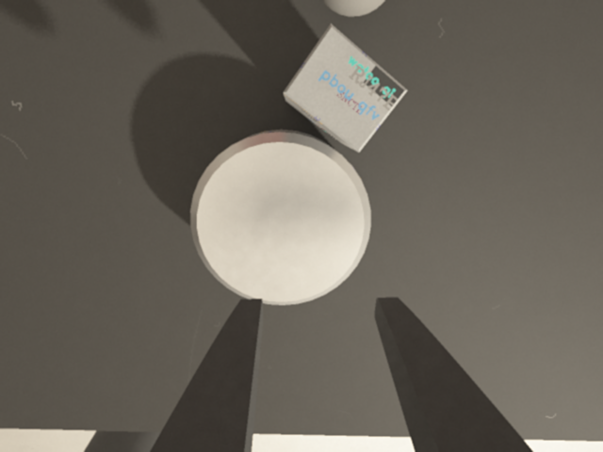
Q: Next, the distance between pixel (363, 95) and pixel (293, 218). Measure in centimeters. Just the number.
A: 7
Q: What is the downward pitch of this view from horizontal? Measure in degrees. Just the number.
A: 73
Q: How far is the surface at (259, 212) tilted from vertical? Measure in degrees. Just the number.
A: 90
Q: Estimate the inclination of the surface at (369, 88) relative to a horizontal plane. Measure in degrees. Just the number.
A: 0
